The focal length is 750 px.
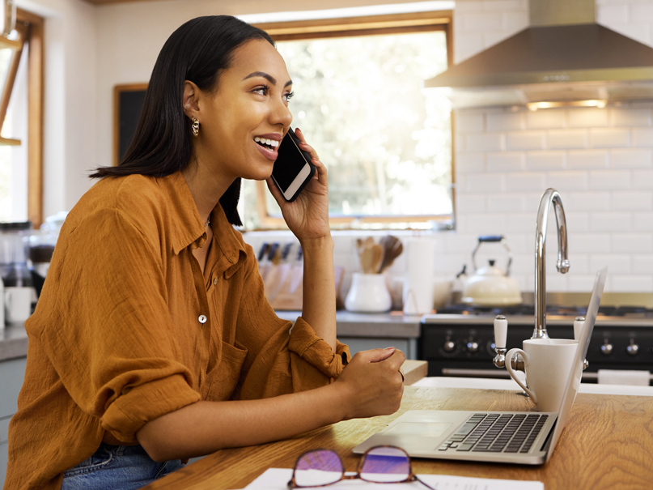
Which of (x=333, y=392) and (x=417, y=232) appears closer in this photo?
(x=333, y=392)

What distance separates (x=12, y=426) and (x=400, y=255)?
8.95 ft

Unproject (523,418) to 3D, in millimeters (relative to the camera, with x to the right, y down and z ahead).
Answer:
(335, 294, 1276)

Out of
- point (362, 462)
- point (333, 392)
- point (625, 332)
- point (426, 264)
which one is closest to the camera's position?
point (362, 462)

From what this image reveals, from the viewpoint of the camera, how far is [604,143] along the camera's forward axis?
362cm

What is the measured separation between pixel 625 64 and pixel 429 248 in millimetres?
1132

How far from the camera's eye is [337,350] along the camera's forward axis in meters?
1.49

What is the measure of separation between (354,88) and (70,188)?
1.64 metres

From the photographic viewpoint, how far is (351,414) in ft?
3.90

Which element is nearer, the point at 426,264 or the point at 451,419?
the point at 451,419

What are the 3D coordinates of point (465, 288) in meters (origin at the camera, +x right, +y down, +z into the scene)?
(0.64, 0.20, 3.44)

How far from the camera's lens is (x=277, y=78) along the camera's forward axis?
4.58 ft

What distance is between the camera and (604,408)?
142 centimetres

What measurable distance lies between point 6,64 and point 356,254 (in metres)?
2.09

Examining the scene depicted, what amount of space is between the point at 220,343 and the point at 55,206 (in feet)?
9.46

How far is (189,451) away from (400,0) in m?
3.23

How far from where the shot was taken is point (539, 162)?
12.1 feet

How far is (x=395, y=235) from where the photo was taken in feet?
12.8

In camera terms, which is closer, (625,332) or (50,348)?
(50,348)

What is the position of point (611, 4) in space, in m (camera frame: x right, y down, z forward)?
(1.35, -1.14, 3.58)

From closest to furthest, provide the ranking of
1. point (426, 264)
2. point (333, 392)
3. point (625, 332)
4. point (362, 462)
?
point (362, 462) → point (333, 392) → point (625, 332) → point (426, 264)

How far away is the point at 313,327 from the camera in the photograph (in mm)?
1554

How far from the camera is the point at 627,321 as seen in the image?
116 inches
